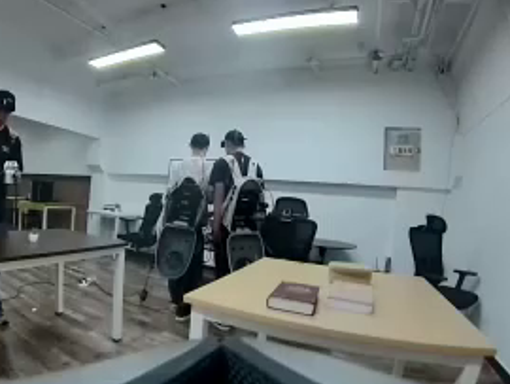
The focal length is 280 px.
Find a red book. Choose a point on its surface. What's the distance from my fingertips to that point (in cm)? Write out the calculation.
Where the fingertips would meet: at (207, 334), depth ≈ 10.7 cm
Red book: at (291, 299), depth ≈ 89.2 cm
Forward = object depth - fingertip depth = 89.2 - 10.7 = 78.5 cm
Right of the fingertips ≈ 22.4 cm
Down from the fingertips ≈ 27.4 cm
Distance = sqrt(forward^2 + right^2 + down^2) = sqrt(78.5^2 + 22.4^2 + 27.4^2) = 86.1 cm
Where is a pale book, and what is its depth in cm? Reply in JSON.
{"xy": [348, 290], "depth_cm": 103.9}
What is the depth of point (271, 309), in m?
0.90
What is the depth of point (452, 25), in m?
2.29
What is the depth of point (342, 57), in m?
3.17
